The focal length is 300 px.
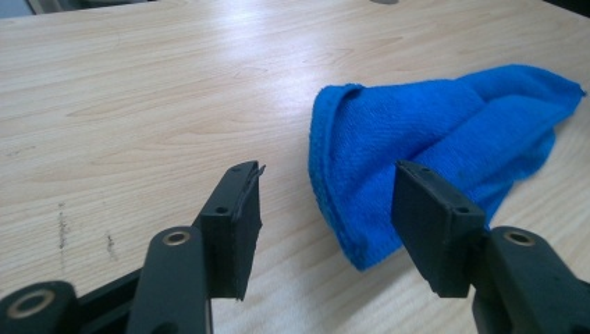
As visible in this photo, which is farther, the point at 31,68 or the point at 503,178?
the point at 31,68

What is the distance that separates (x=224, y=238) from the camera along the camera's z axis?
72 millimetres

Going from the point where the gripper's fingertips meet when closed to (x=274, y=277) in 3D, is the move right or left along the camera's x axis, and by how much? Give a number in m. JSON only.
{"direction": "left", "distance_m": 0.020}

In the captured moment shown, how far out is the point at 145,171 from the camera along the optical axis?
0.607 feet

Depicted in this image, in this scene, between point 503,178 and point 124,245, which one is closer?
point 124,245

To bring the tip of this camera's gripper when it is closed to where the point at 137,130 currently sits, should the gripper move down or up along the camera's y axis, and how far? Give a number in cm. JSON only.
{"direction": "up", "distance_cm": 3.3}

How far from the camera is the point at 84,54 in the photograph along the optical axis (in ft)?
0.869

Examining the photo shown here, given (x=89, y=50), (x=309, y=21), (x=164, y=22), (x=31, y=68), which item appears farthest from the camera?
(x=309, y=21)

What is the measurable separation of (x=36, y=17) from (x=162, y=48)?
0.141 meters

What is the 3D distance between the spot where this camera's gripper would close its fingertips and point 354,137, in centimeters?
4.9

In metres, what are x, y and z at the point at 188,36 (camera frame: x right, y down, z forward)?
(-0.107, -0.130, 0.300)

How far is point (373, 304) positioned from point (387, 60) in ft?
0.788

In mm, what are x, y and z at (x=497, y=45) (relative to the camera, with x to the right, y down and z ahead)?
(235, -142, 348)

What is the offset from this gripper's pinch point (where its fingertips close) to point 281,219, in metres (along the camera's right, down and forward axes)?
(-0.017, 0.022, 0.058)

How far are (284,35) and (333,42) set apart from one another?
0.170 feet

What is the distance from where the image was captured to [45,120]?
0.207m

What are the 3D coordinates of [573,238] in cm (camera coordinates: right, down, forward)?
(16.6, 4.3, 17.9)

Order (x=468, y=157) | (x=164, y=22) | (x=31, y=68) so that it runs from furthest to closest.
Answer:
(x=164, y=22)
(x=31, y=68)
(x=468, y=157)

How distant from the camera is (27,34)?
0.279 meters

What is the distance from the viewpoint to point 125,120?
0.214 meters

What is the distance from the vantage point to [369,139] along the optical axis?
0.152 meters

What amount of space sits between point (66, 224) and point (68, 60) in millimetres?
173

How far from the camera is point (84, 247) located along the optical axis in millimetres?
151

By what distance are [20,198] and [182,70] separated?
5.86 inches

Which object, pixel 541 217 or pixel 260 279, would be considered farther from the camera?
pixel 541 217

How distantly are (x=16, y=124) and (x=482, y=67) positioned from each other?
1.318 feet

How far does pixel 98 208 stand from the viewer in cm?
16.6
